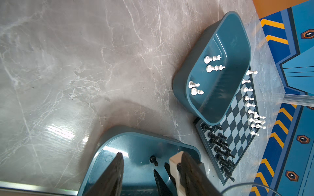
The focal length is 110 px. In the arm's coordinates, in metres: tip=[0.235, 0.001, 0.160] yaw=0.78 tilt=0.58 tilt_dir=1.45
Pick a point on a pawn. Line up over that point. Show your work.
Pawn: at (154, 160)
Where the gripper would land: (118, 114)
Offset right in the image ≈ 0.079 m
Offset up in the image ≈ -0.116 m
Image right, in the arm's axes = (cos(yaw), sin(yaw)) = (cos(0.78), sin(0.78)) = (0.711, 0.703)
Image up, in the arm's axes = (-sin(yaw), cos(yaw)) = (-0.703, 0.711)
Move = offset right × image right + offset up × image up = 0.079 × (0.711, 0.703) + (-0.116) × (-0.703, 0.711) = (0.138, -0.027) m
Target = tip + move = (0.235, 0.001) + (0.138, -0.027) = (0.373, -0.026) m
Length of the move = √(0.138² + (-0.027)²) = 0.141 m
Lined up to begin with (within 0.02 m)? 0.141 ≥ 0.02, so no
